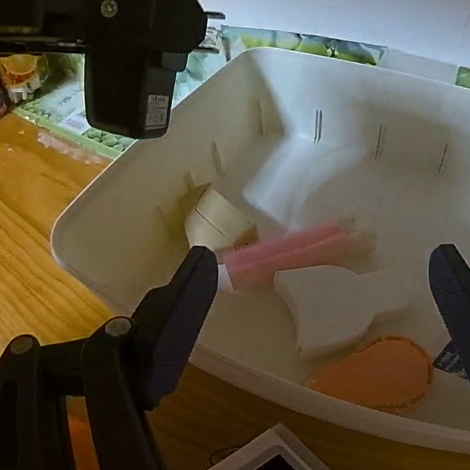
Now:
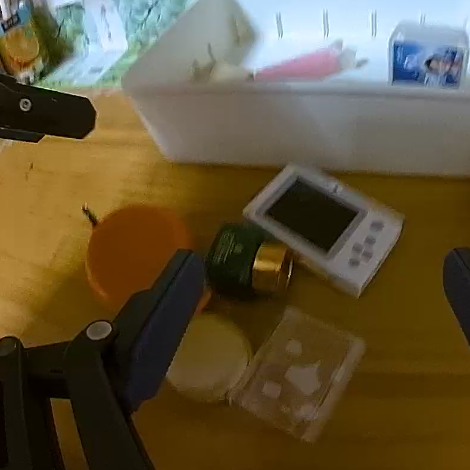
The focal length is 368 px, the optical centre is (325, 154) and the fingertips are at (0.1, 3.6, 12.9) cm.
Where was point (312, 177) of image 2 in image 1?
[296, 459]
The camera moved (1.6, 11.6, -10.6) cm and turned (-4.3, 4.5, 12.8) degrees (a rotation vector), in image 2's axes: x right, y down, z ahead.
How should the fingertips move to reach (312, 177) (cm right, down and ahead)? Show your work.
In image 1: (296, 459)
Lens distortion: too large to triangulate
Estimated depth: about 24.3 cm
Right of the camera = (x - centre x) * depth / focal length = (312 - 325) * 24.3 / 368 = -0.9 cm
Down from the camera = (y - centre y) * depth / focal length = (177 - 154) * 24.3 / 368 = 1.5 cm
Offset = (right, down, depth) - fingertips = (-0.9, 1.5, 24.3) - (0.1, 3.6, 12.9) = (-1.0, -2.1, 11.4) cm
Would the fingertips close on that exact spot? no
